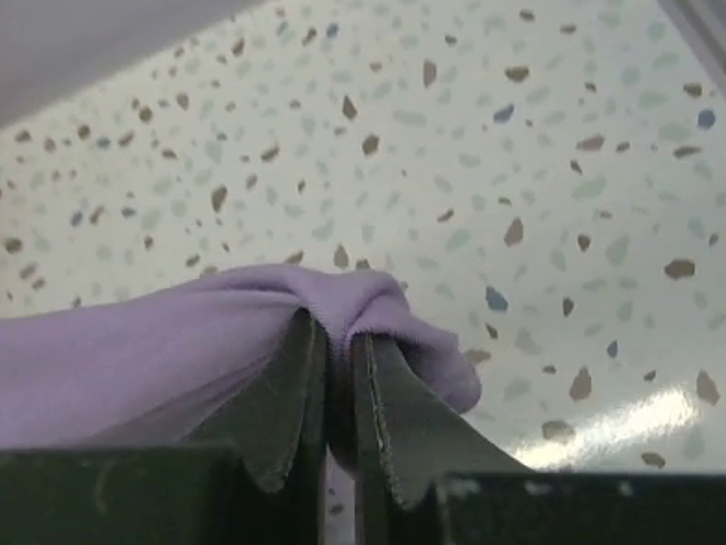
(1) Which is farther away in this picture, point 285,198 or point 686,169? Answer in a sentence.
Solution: Of the two, point 285,198 and point 686,169, the farther is point 285,198.
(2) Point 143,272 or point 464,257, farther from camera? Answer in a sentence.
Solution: Of point 143,272 and point 464,257, the one sitting further away is point 143,272.
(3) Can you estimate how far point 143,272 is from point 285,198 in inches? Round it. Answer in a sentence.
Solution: The estimated distance from point 143,272 to point 285,198 is 5 in.
